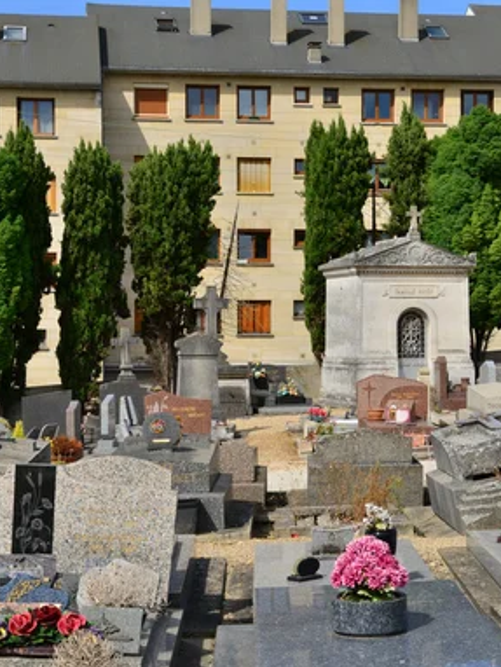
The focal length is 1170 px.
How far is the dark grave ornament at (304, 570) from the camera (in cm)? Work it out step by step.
Edges: (287, 576), (321, 576)
Physical span ≈ 24.0 cm
Span in pixels = 321 − 287 = 34 px
Distance = focal length × physical span ÷ span in pixels = 1170 × 24.0 ÷ 34 = 825.9 cm
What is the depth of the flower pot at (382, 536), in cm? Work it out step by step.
Edges: (365, 529), (396, 551)
Physical span ≈ 30.6 cm
Span in pixels = √((396 − 365)² + (551 − 529)²) = 38 px
Distance = focal length × physical span ÷ span in pixels = 1170 × 30.6 ÷ 38 = 942.2 cm
